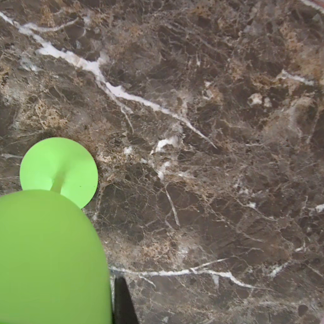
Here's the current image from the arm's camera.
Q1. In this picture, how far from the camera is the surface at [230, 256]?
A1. Approximately 28.1 cm.

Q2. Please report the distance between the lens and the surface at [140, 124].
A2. Approximately 21.6 cm.

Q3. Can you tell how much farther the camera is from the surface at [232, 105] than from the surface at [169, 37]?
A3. Approximately 3.5 cm.

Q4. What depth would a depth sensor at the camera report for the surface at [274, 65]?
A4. Approximately 25.9 cm.

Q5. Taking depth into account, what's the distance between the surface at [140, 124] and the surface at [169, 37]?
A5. Approximately 8.1 cm.

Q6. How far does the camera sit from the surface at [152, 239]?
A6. Approximately 24.1 cm.

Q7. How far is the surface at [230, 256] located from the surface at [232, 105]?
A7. Approximately 16.4 cm.

